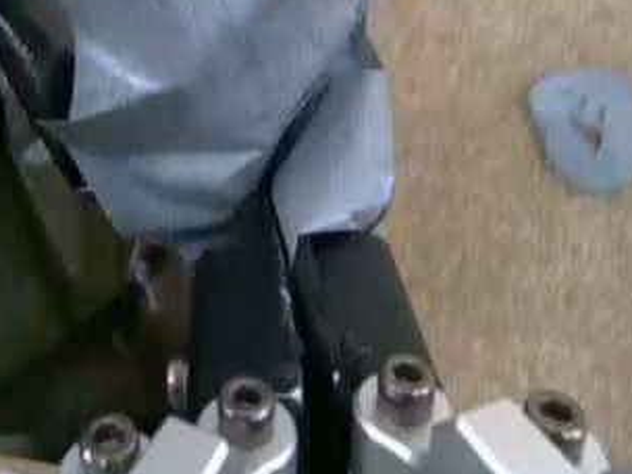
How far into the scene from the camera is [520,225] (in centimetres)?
41.1

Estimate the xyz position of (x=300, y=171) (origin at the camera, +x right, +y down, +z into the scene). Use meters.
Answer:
(-0.003, -0.009, 0.126)

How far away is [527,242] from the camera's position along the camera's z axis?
0.41m

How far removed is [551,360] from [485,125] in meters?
0.11

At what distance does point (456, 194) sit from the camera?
41.5cm

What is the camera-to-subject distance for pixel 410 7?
1.467 feet

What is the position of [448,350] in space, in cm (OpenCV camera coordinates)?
(7.0, 4.6, 38.9)

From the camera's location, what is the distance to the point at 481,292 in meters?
0.40

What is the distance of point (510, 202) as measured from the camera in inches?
16.31

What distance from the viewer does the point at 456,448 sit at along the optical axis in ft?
0.27

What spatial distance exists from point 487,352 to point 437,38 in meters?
0.15

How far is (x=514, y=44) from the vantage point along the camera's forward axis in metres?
0.44

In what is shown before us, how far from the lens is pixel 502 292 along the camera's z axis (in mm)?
400

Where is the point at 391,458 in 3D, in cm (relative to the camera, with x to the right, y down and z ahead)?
(0.9, 2.1, 8.8)
